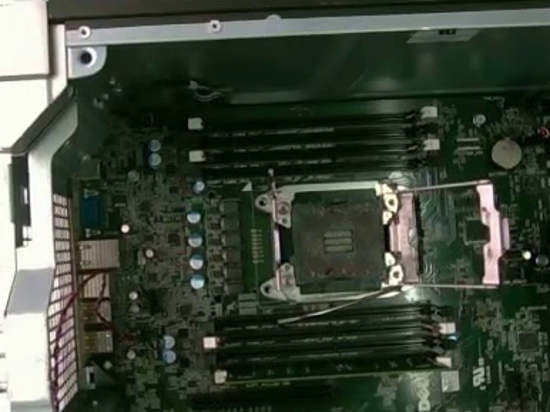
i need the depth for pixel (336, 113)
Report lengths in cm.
37.6
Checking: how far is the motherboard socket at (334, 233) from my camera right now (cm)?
37.0
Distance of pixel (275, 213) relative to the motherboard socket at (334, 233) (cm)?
4.0
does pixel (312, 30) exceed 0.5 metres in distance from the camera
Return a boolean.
false
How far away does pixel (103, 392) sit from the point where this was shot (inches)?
12.9
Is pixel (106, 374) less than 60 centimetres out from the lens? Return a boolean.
true
